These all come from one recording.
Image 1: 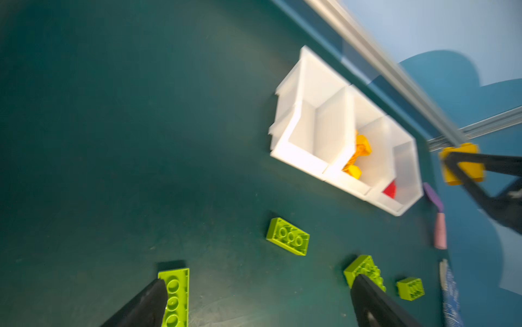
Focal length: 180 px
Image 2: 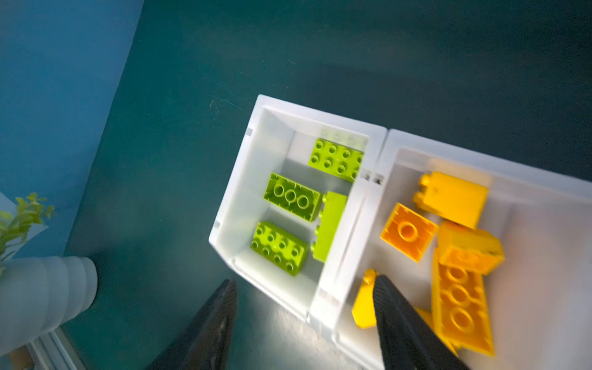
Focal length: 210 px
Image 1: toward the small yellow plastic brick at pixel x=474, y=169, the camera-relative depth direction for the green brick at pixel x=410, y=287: closer
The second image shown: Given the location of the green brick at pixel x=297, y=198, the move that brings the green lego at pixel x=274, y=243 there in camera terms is 2.5 cm to the right, 4.8 cm up and 0.9 cm back.
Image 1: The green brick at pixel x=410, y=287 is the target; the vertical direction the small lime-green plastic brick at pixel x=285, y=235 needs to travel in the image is down.
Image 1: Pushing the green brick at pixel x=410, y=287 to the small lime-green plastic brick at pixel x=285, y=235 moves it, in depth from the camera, closer
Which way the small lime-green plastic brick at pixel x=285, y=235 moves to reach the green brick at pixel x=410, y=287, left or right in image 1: right.
